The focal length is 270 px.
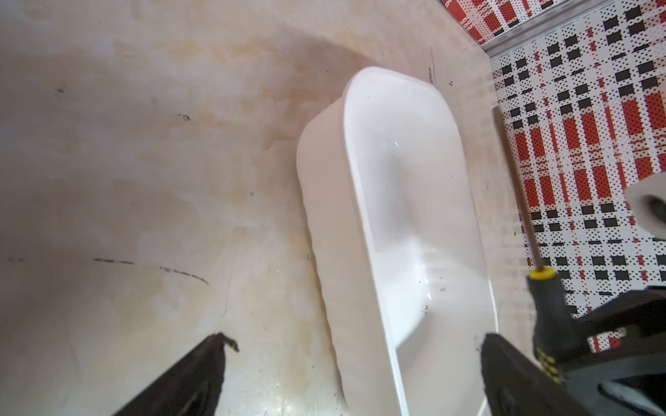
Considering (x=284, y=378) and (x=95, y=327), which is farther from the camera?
(x=284, y=378)

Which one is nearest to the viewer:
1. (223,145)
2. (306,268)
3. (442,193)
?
(223,145)

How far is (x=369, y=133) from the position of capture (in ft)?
0.817

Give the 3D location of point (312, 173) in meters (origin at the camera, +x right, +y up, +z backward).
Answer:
(-0.013, 0.022, -0.176)

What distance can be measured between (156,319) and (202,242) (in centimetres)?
3.9

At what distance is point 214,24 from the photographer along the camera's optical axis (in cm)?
18.0

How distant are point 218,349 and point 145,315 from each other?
64 millimetres

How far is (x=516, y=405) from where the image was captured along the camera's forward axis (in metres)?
0.076

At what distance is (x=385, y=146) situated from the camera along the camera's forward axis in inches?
10.54

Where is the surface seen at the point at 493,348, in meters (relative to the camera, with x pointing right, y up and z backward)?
(0.052, -0.042, -0.085)

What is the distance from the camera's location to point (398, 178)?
27.8 cm

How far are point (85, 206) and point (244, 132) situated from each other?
8.8 centimetres

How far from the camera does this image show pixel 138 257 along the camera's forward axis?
13.7 cm

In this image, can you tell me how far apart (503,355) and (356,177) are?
0.310ft

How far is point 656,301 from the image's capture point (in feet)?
0.495

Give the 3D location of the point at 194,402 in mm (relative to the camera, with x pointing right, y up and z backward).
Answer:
(-41, -55, -86)

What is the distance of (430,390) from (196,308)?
0.648 feet

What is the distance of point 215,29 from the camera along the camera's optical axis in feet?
0.591

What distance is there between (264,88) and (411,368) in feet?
0.840

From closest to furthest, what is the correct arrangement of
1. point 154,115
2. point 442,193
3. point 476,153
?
1. point 154,115
2. point 442,193
3. point 476,153

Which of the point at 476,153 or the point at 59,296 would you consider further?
the point at 476,153

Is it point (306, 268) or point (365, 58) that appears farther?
point (365, 58)

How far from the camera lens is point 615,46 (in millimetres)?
526
